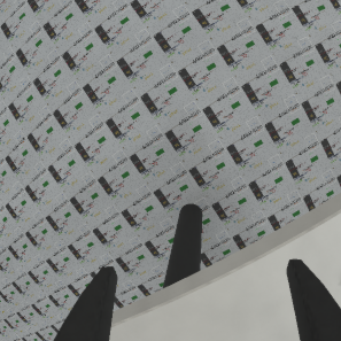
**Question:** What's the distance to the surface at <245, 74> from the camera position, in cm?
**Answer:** About 99.1 cm from the camera.

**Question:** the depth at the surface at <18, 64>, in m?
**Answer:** Estimated at 1.073 m.

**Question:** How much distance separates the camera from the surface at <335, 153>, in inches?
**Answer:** I'd say 39.9 in.

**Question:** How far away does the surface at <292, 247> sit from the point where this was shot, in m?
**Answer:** It's roughly 0.231 m from the lens.

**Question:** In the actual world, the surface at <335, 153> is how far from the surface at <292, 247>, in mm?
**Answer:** They're about 957 mm apart.

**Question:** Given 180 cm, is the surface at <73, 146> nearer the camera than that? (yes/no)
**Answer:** Yes

